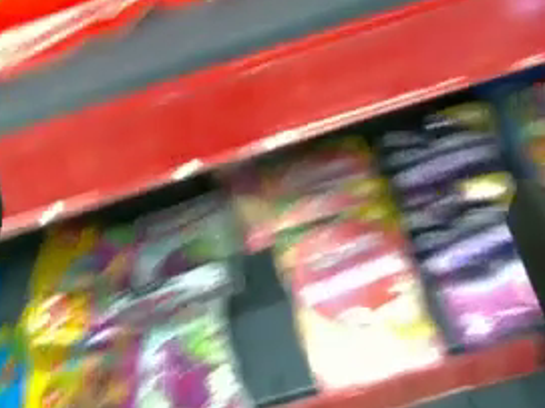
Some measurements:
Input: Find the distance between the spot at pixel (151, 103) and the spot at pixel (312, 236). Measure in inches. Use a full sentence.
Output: As the crow flies, the spot at pixel (151, 103) to the spot at pixel (312, 236) is 15.4 in.
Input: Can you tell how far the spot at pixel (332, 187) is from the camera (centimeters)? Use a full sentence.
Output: From the lens, the spot at pixel (332, 187) is about 68.0 cm away.
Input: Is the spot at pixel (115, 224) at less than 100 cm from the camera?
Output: Yep
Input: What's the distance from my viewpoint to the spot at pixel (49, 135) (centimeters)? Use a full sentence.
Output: Looking through the camera, the spot at pixel (49, 135) is about 25.8 cm away.
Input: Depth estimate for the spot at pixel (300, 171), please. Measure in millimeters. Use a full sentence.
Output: The spot at pixel (300, 171) is at a depth of 704 mm.
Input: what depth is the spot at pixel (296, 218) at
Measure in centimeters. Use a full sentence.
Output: Relative to the camera, the spot at pixel (296, 218) sits at a depth of 65.6 cm.
